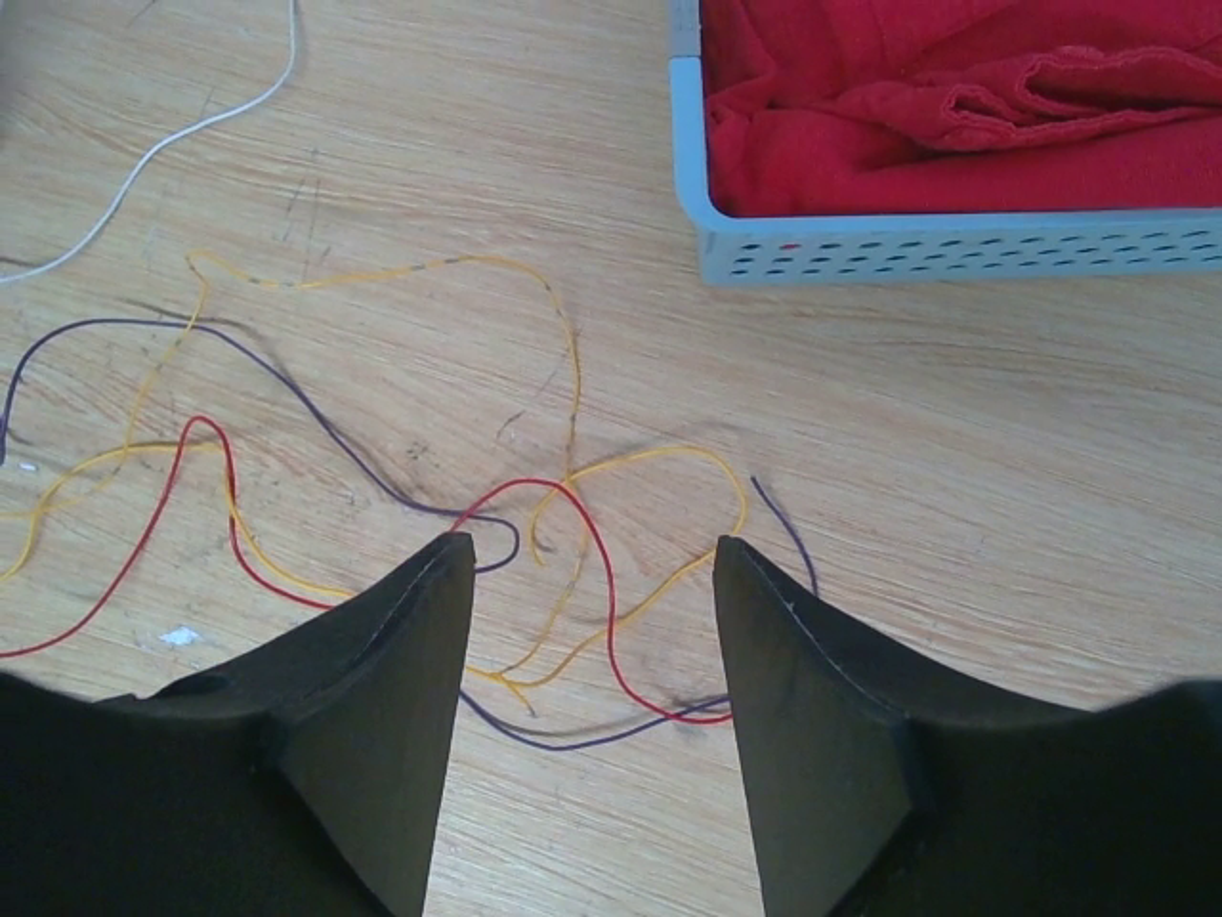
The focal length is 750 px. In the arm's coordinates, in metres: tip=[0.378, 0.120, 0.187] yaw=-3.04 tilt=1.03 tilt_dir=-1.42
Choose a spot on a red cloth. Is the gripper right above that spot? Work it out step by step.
Red cloth: at (850, 106)
Going straight down, the gripper lands at: (643, 566)
Error right in the image ≈ 0.081 m
Error up in the image ≈ 0.168 m
Image right, in the arm's axes = (cos(yaw), sin(yaw)) = (cos(-3.04), sin(-3.04)) = (-0.995, -0.101)
Image up, in the arm's axes = (-sin(yaw), cos(yaw)) = (0.101, -0.995)
Move = error right * image right + error up * image up = 0.081 * (-0.995, -0.101) + 0.168 * (0.101, -0.995) = (-0.064, -0.175) m
New position = tip + move = (0.378, 0.120) + (-0.064, -0.175) = (0.314, -0.055) m
Length of the move = sqrt((-0.064)^2 + (-0.175)^2) = 0.186 m
Lined up (within 0.02 m)? 0.186 >= 0.02, so no
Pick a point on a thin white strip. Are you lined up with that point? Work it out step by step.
Thin white strip: at (222, 115)
Going straight down, the gripper lands at: (643, 566)
Error right in the image ≈ -0.198 m
Error up in the image ≈ 0.211 m
Image right, in the arm's axes = (cos(yaw), sin(yaw)) = (cos(-3.04), sin(-3.04)) = (-0.995, -0.101)
Image up, in the arm's axes = (-sin(yaw), cos(yaw)) = (0.101, -0.995)
Move = error right * image right + error up * image up = -0.198 * (-0.995, -0.101) + 0.211 * (0.101, -0.995) = (0.218, -0.190) m
New position = tip + move = (0.378, 0.120) + (0.218, -0.190) = (0.596, -0.070) m
Length of the move = sqrt(0.218^2 + (-0.190)^2) = 0.289 m
Lined up (within 0.02 m)? 0.289 >= 0.02, so no
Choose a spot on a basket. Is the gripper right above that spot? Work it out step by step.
Basket: at (957, 247)
Going straight down, the gripper lands at: (643, 566)
Error right in the image ≈ 0.123 m
Error up in the image ≈ 0.118 m
Image right, in the arm's axes = (cos(yaw), sin(yaw)) = (cos(-3.04), sin(-3.04)) = (-0.995, -0.101)
Image up, in the arm's axes = (-sin(yaw), cos(yaw)) = (0.101, -0.995)
Move = error right * image right + error up * image up = 0.123 * (-0.995, -0.101) + 0.118 * (0.101, -0.995) = (-0.110, -0.130) m
New position = tip + move = (0.378, 0.120) + (-0.110, -0.130) = (0.268, -0.010) m
Length of the move = sqrt((-0.110)^2 + (-0.130)^2) = 0.170 m
Lined up (within 0.02 m)? 0.170 >= 0.02, so no
